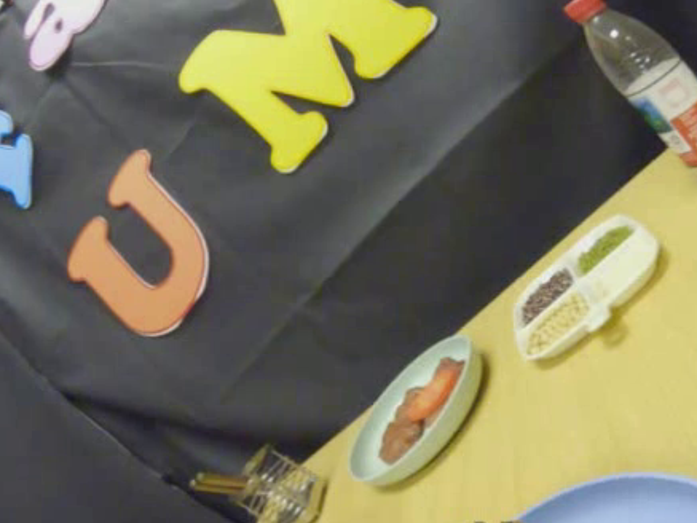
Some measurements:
**Question:** Which one is farther, camera-wise: the spot at pixel (405, 209) or the spot at pixel (493, 380)?
**Answer:** spot at pixel (405, 209)

**Question:** What's the as-the-crow-flies distance from the spot at pixel (493, 380) to the spot at pixel (405, 209), in m? Digits only.
**Answer:** 0.381

**Question:** Looking at this photo, what's the depth of the spot at pixel (171, 456), in m? Digits only.
**Answer:** 0.976

